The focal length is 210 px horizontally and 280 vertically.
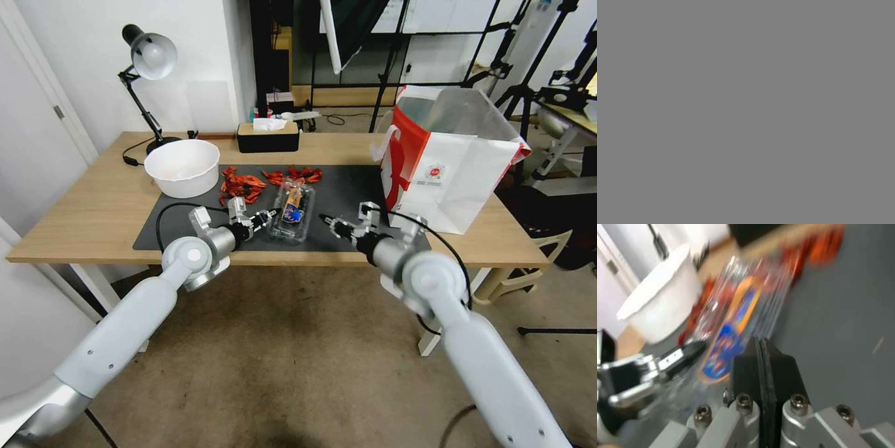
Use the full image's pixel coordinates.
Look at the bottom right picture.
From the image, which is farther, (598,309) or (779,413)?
(598,309)

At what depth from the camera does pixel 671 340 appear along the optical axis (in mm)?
484

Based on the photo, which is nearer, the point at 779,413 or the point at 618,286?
the point at 779,413

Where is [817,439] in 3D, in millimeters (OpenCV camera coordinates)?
(25, 28, 75)

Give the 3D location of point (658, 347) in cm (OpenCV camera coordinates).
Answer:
(-21.9, 2.1, 52.3)

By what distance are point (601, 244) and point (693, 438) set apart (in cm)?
98.2

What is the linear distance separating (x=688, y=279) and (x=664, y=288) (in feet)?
0.175

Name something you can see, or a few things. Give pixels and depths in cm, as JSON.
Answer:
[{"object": "container", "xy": [666, 301], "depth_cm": 45.8}]

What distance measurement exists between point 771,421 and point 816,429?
0.023m

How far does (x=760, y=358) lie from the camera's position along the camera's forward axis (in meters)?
0.119

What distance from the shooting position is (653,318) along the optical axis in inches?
18.35

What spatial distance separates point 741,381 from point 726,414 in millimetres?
27

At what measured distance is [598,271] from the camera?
0.840 m

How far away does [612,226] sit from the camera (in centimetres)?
95.3

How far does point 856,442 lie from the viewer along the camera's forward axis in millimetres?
66

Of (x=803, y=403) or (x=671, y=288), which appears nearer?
(x=803, y=403)

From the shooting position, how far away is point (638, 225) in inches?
37.81

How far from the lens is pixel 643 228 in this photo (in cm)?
96.3
